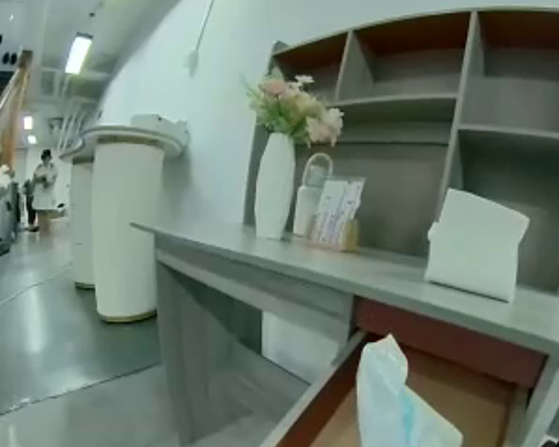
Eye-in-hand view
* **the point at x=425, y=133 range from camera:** 64 centimetres
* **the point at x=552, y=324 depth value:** 15 centimetres
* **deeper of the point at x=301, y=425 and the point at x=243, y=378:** the point at x=243, y=378
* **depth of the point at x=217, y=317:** 88 centimetres
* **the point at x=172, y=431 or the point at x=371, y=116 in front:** the point at x=371, y=116
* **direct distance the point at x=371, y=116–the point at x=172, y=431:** 114 centimetres
